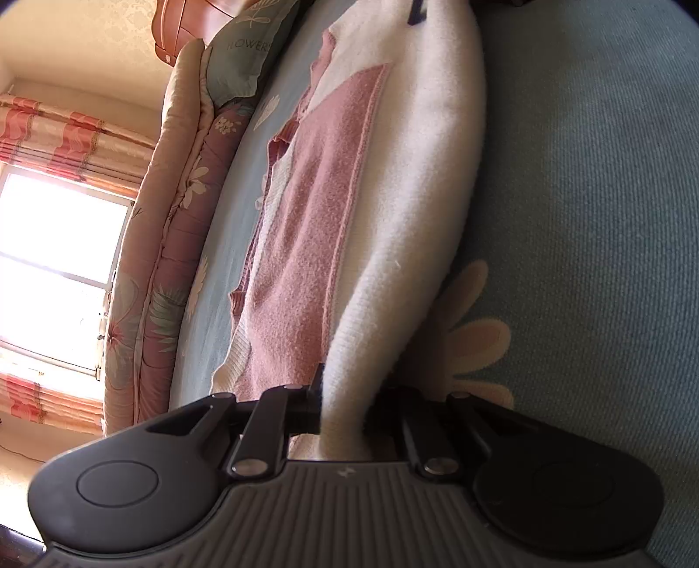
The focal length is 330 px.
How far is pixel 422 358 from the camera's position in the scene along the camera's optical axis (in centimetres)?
12.3

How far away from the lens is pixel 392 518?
0.048 m

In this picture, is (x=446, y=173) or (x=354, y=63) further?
(x=354, y=63)

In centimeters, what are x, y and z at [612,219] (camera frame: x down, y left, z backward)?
(-2.2, -7.8, -7.0)

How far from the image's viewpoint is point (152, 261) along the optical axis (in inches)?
28.21

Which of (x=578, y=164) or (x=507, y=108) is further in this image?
(x=507, y=108)

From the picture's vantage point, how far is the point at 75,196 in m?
1.694

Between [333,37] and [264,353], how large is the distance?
1.078ft

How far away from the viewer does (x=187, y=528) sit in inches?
1.63

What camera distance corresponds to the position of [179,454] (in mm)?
61

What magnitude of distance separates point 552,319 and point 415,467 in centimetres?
5.9

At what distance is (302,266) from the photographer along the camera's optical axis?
0.629 ft

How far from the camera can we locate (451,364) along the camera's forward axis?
111 millimetres

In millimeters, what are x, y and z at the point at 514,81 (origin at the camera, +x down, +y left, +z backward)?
(-91, -72, -103)

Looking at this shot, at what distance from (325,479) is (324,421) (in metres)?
0.038

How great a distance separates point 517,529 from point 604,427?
45 mm

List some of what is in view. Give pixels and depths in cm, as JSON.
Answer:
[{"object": "blue bed sheet", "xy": [590, 218], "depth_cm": 7.6}]

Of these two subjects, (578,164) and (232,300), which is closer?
(578,164)
